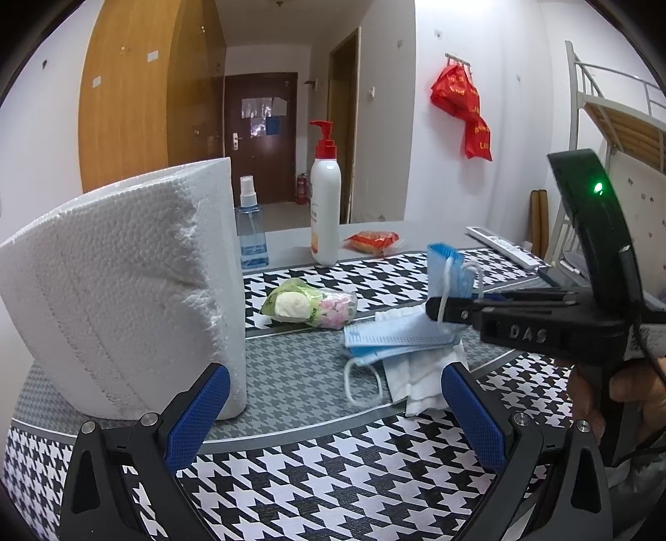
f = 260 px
Operator: Sorting items by how far they are from the camera, farthest first, does the foam block at pixel (125, 291) come after the blue mask?
A. no
B. yes
Robot: B
Operator: Would the centre of the photo get closer to the blue mask if the blue mask were nudged slightly leftward?
A. yes
B. no
Robot: A
Operator: If you widened the canvas to add room next to the foam block at pixel (125, 291) on the side away from the blue mask, which edge would you extend, right or left?
A. right
B. left
Robot: B
Operator: A time-of-flight sensor at the camera times light round trips. Which gives the longer round trip: the blue mask or the spray bottle at pixel (252, 233)?
A. the blue mask
B. the spray bottle
Robot: B
Operator: If this photo were turned upside down, would the snack packet at pixel (312, 304) show up to the right or left of the foam block at pixel (125, 291)?
A. right
B. left
Robot: B
